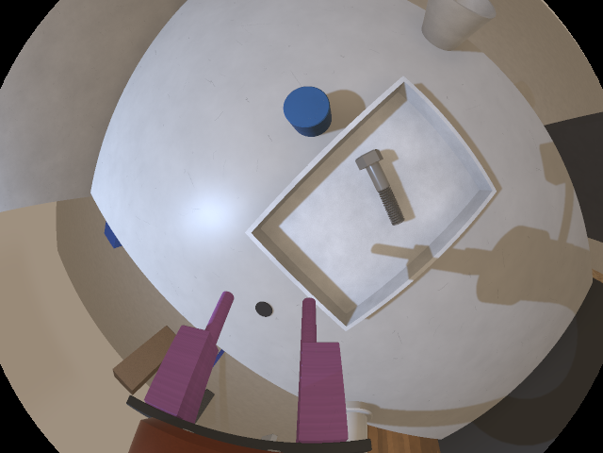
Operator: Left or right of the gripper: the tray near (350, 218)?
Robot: right
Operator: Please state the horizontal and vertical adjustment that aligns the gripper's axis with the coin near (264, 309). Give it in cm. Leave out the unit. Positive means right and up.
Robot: [-3.1, -11.1]
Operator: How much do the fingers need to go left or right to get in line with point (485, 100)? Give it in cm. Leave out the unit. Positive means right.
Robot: 26.9
